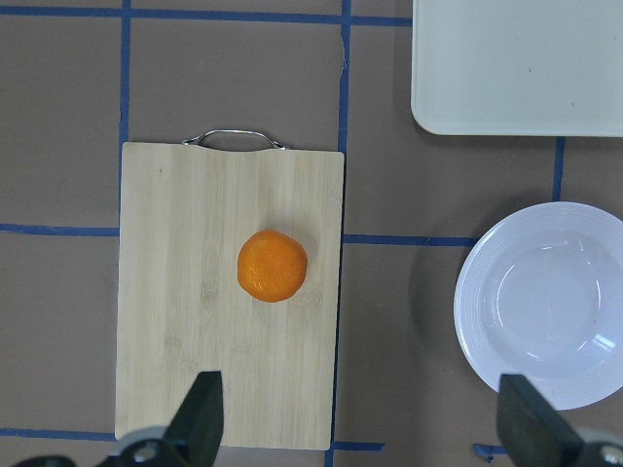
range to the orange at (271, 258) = 43.4 centimeters
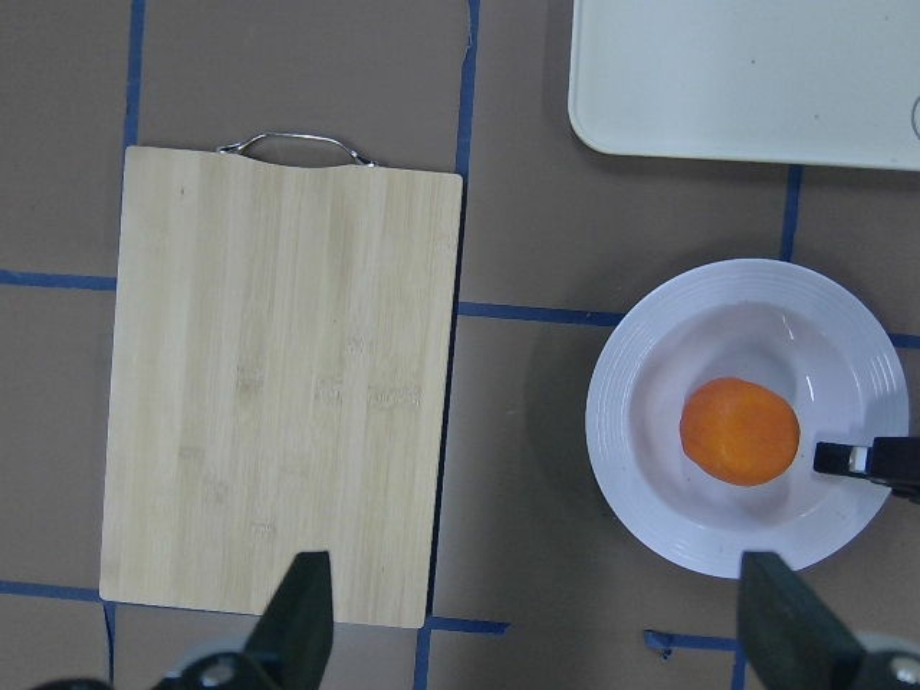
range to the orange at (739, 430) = 43.8 centimeters
